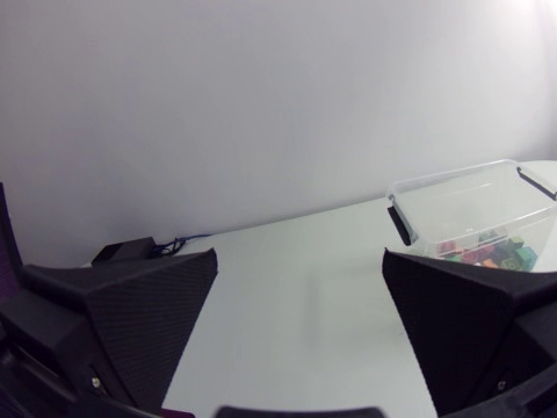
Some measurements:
[request] I'm trying to tell which is farther from the camera, the container at pixel <475, 209> or the surface at <378, 236>.
[reply] the surface at <378, 236>
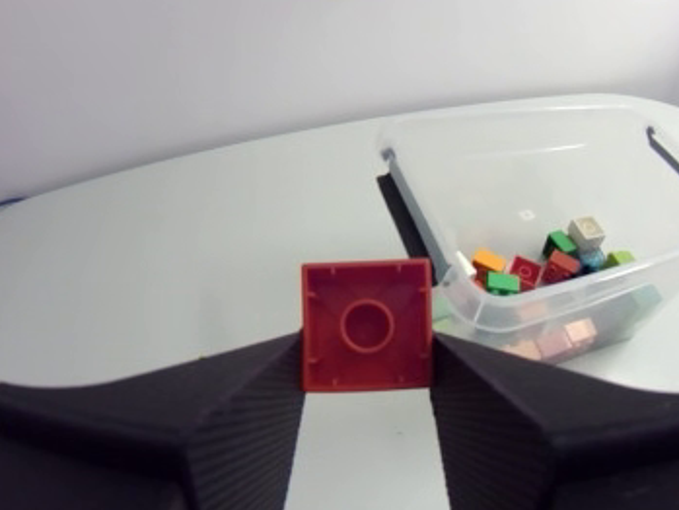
[request] I'm trying to tell which is farther from the camera, the surface at <170, 53> or the surface at <236, 294>.
[reply] the surface at <170, 53>
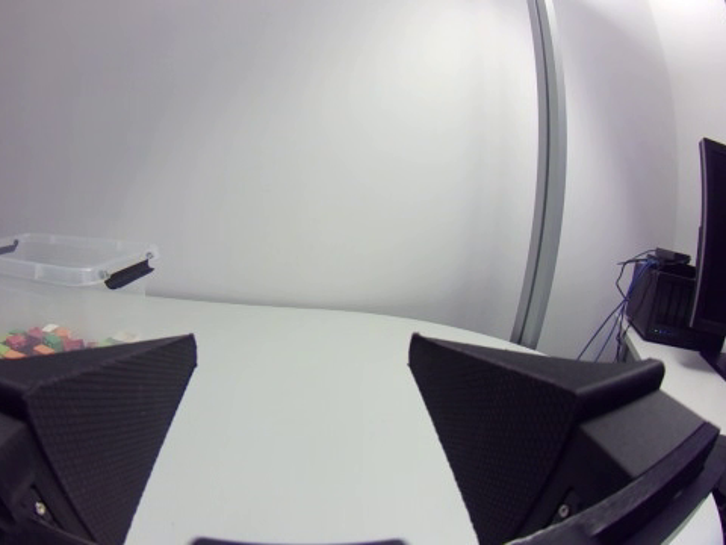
[request] I'm trying to tell which is farther from the camera, the surface at <474, 453> or the surface at <424, 111>.
[reply] the surface at <424, 111>
